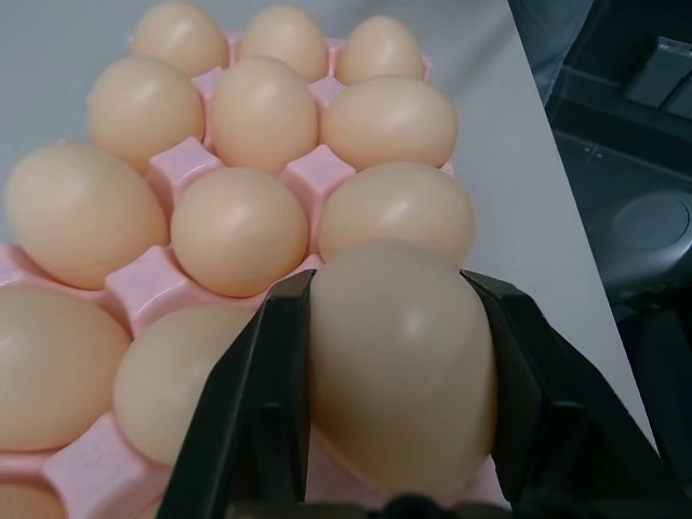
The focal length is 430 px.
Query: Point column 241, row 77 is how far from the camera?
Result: approx. 147 millimeters
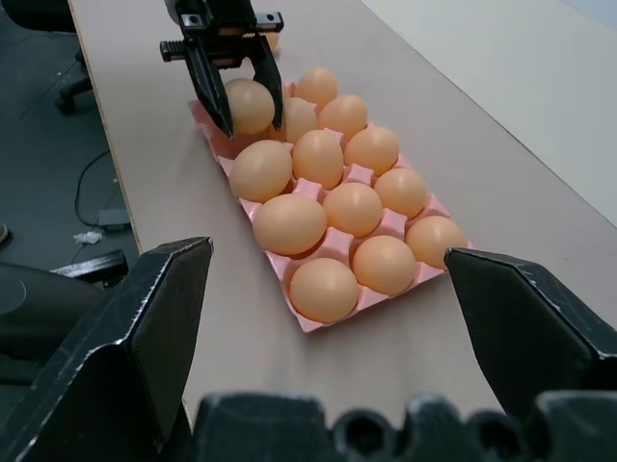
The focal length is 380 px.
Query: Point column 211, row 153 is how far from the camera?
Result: approx. 340 millimeters
